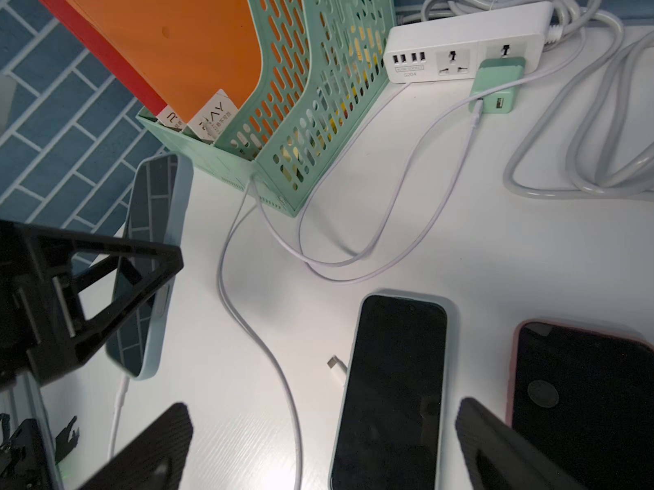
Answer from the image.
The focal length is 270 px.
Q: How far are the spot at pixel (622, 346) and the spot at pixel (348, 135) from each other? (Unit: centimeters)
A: Close to 31 centimeters.
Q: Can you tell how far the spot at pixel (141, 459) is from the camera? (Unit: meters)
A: Maybe 0.07 meters.
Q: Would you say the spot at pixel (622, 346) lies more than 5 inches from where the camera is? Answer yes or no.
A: yes
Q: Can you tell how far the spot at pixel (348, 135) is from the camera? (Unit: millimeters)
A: 368 millimeters, roughly.
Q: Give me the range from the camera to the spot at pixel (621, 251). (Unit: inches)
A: Its depth is about 8 inches.
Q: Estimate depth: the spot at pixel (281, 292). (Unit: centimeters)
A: 30 centimeters, roughly.
